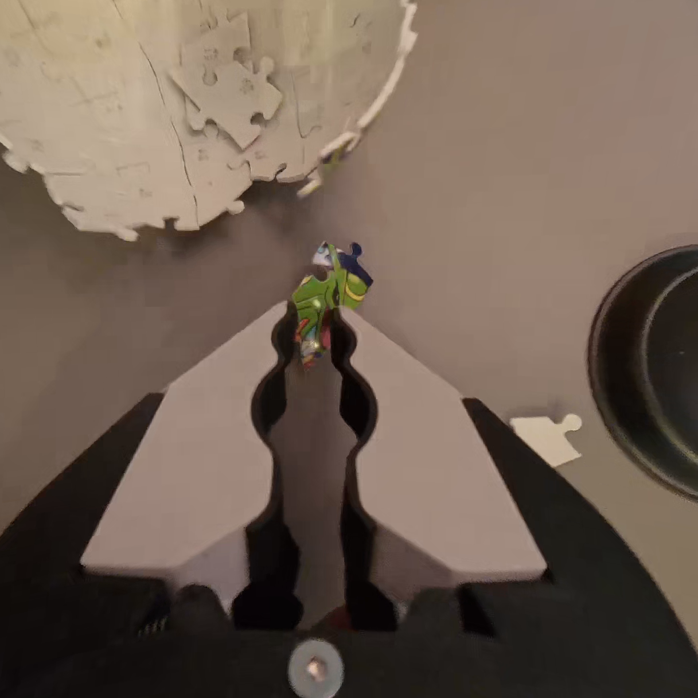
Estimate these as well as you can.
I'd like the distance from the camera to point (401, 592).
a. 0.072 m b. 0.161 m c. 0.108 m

a. 0.072 m

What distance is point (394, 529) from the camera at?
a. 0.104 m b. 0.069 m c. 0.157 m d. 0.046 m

b. 0.069 m

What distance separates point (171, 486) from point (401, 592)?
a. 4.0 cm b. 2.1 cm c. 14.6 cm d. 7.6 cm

a. 4.0 cm

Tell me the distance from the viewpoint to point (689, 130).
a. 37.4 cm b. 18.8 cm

b. 18.8 cm

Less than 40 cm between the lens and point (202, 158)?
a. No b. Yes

b. Yes

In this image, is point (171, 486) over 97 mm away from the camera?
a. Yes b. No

b. No

